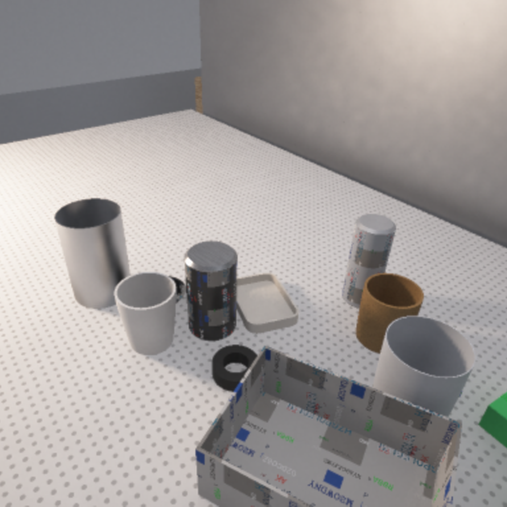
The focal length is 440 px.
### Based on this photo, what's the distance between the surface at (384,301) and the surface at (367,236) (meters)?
~0.098 meters

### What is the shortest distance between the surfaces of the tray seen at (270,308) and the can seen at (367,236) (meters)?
~0.081 meters

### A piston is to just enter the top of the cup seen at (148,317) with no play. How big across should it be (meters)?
~0.069 meters

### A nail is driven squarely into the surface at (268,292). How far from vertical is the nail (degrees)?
~1°

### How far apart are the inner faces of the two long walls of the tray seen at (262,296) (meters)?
~0.071 meters

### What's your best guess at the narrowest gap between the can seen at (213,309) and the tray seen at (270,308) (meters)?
~0.010 meters

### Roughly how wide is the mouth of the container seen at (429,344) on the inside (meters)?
~0.082 meters

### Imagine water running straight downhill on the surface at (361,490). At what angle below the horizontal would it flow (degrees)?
~0°

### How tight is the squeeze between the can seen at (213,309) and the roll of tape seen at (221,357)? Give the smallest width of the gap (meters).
~0.027 meters

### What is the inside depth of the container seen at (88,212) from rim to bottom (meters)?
~0.131 meters

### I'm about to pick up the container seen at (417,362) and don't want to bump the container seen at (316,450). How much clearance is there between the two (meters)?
~0.008 meters

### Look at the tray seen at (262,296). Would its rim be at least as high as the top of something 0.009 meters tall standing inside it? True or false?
true

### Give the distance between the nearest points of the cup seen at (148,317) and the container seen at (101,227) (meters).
~0.056 meters

